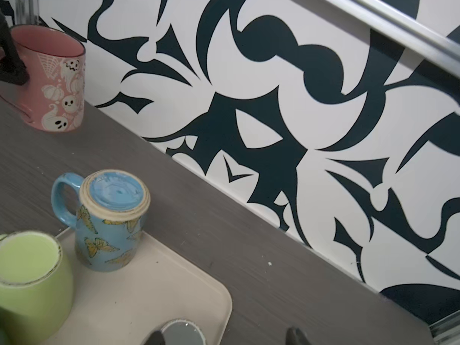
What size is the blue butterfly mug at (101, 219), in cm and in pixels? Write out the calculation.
True size ≈ 13.4 cm
Edges: (98, 171), (106, 271)
Size in pixels = √((106 − 98)² + (271 − 171)²) = 100 px
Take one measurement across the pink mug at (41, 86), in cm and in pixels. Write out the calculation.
True size ≈ 13.5 cm
Edges: (29, 124), (60, 31)
Size in pixels = √((60 − 29)² + (124 − 31)²) = 98 px
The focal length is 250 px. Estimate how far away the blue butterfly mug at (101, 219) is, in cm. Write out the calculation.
Distance = focal length × true size / size in pixels = 250 × 13.4 / 100 = 33.5 cm
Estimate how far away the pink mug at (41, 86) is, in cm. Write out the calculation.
Distance = focal length × true size / size in pixels = 250 × 13.5 / 98 = 34.4 cm
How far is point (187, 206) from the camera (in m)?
0.530
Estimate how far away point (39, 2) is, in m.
0.598
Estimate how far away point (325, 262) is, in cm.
58.4
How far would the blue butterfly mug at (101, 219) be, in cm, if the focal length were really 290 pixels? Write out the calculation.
Distance = focal length × true size / size in pixels = 290 × 13.4 / 100 = 38.9 cm
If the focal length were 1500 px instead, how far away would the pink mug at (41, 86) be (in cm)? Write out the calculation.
Distance = focal length × true size / size in pixels = 1500 × 13.5 / 98 = 206.6 cm
